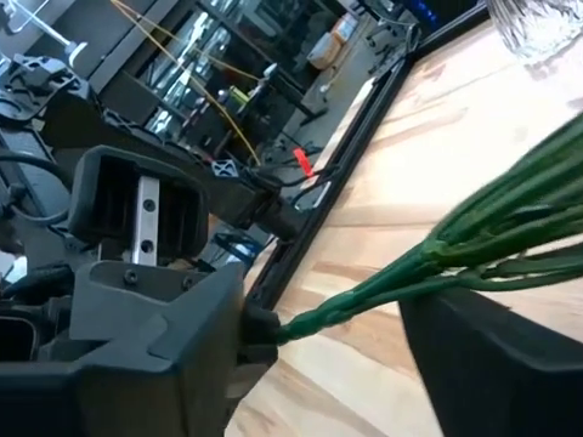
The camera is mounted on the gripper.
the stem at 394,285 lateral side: right
